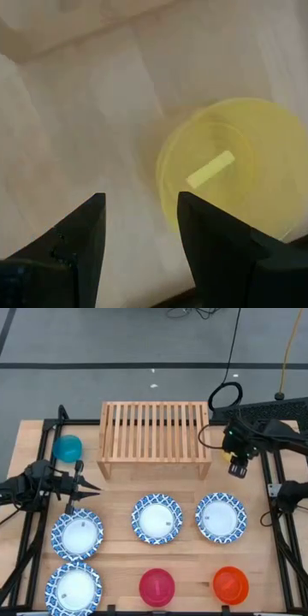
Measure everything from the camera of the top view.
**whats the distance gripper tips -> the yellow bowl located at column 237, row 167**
Approximately 15.3 centimetres.

